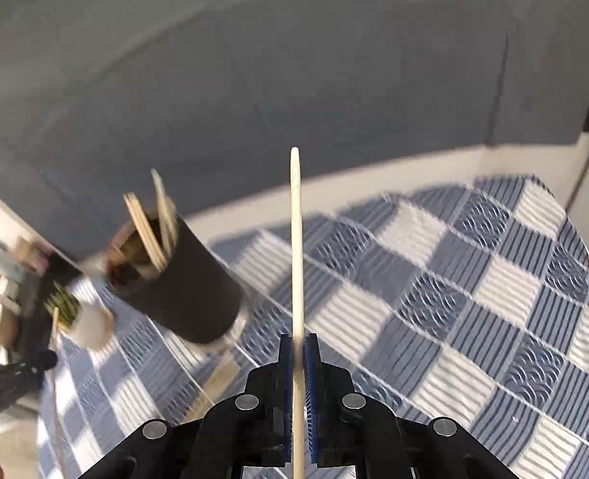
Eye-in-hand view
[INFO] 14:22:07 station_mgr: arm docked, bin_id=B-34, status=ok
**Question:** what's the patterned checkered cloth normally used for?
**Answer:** Covering a table

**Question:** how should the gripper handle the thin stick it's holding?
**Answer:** Gently, it could snap

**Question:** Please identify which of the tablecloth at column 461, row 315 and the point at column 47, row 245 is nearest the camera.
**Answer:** The tablecloth at column 461, row 315

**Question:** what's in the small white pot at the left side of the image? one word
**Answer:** Plant

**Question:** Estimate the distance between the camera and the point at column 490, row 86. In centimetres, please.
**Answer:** 32.2 centimetres

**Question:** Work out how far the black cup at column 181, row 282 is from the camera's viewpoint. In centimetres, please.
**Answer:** 26.7 centimetres

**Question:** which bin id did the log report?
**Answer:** B-34

